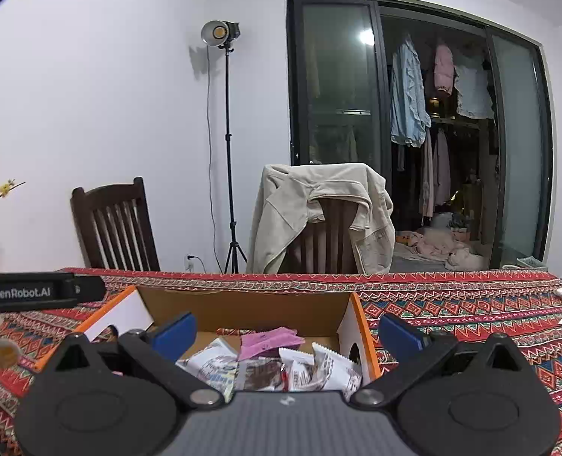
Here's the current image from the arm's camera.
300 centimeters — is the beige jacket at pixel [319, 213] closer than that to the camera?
Yes
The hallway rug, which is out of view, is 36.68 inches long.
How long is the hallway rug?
The hallway rug is 36.68 inches long.
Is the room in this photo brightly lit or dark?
Brightly lit
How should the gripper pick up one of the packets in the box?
Pinch it gently from above
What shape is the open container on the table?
Rectangular box
